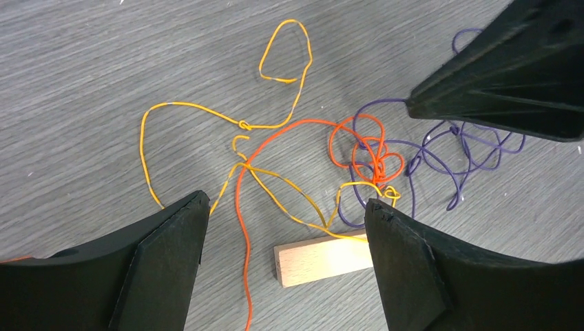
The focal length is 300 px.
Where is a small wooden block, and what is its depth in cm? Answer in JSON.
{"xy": [317, 258], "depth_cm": 19.7}
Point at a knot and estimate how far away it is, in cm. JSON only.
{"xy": [242, 123], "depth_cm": 20.0}
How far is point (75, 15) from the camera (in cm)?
17.7
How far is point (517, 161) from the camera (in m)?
0.274
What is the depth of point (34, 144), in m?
0.168
